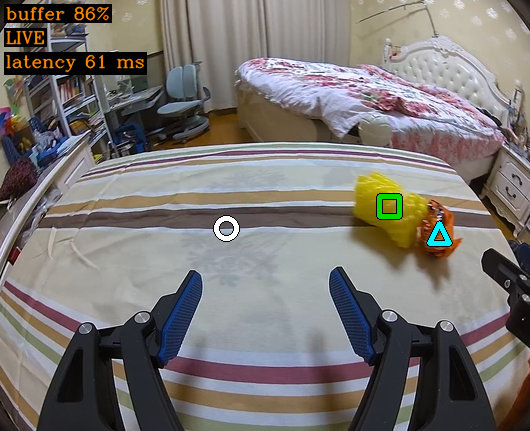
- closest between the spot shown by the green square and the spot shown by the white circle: the spot shown by the green square
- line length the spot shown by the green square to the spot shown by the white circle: 6 in
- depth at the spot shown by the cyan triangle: 5 in
